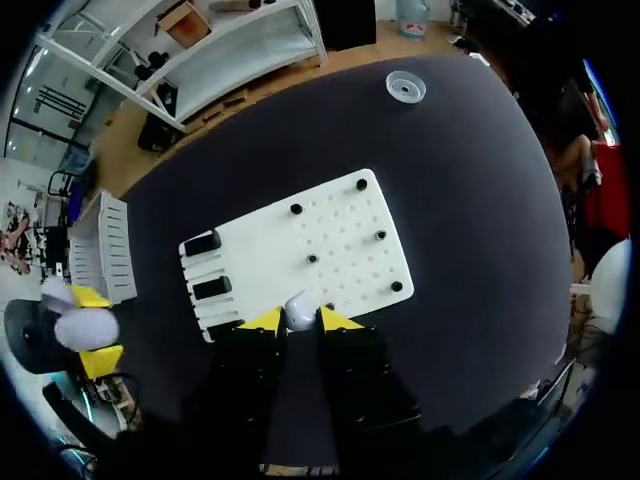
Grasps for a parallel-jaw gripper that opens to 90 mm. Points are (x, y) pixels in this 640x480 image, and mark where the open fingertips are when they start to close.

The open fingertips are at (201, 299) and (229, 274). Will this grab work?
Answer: No

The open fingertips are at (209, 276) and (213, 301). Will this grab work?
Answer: Yes

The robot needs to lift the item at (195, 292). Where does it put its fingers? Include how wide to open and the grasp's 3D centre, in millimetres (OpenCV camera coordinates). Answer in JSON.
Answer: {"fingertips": [[213, 271], [222, 302]], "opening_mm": 42, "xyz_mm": [-120, 71, 258]}

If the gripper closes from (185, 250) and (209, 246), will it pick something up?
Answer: No

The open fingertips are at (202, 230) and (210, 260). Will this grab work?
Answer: Yes

